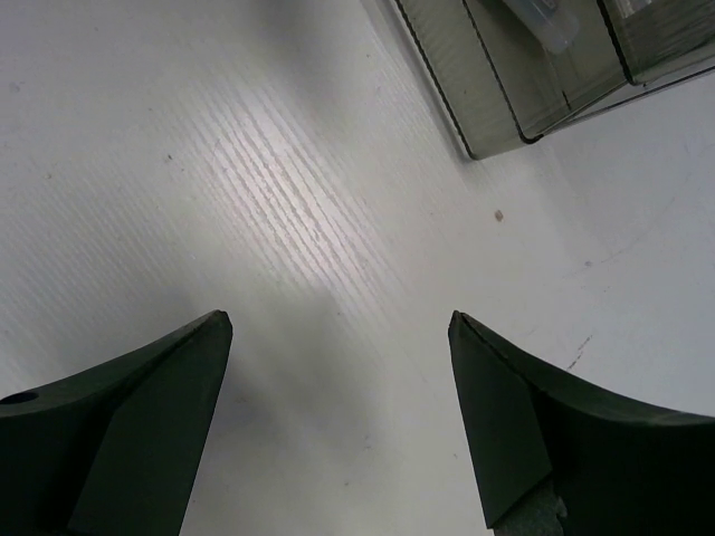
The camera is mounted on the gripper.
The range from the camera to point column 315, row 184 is 235 millimetres.
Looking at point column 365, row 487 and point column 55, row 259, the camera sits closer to point column 55, row 259.
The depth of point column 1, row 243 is 198 millimetres.
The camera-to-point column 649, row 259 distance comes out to 298 millimetres.
